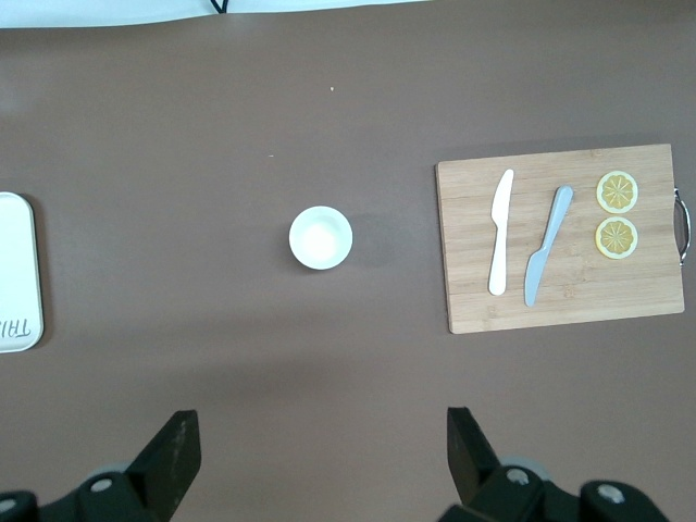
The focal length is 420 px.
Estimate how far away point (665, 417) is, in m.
0.591
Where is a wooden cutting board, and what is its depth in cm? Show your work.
Position in the image: (585, 285)
Edge pixels: (442, 248), (673, 228)
Size in the image = sqrt((673 - 442)**2 + (248 - 228)**2) = 232 px
True size ~ 32.4 cm
Depth = focal length * true size / size in the image = 420 * 32.4 / 232 = 58.7 cm
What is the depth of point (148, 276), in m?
0.587
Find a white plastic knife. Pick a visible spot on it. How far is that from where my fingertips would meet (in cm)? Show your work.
Where the fingertips would meet: pixel (322, 415), depth ~ 16.4 cm
White plastic knife: pixel (501, 200), depth ~ 57.4 cm
Forward = object depth - fingertip depth = 57.4 - 16.4 = 41.0 cm
Right of the fingertips ~ 21.7 cm
Down from the fingertips ~ -14.5 cm
Straight-line distance = sqrt(forward**2 + right**2 + down**2) = sqrt(41.0**2 + 21.7**2 + (-14.5)**2) = 48.6 cm
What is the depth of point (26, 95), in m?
0.586
